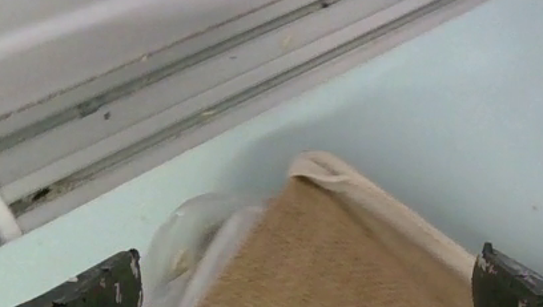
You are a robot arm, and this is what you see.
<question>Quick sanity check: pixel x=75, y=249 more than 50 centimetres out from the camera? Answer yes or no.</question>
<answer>No</answer>
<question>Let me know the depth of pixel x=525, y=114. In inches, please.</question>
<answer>15.5 inches</answer>
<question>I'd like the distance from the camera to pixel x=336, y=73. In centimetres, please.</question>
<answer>36.0 centimetres</answer>
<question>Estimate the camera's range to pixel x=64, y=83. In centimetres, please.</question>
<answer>34.1 centimetres</answer>
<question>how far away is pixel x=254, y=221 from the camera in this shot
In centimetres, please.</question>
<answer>21.2 centimetres</answer>
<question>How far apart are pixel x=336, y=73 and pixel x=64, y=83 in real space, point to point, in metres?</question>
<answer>0.161 metres</answer>
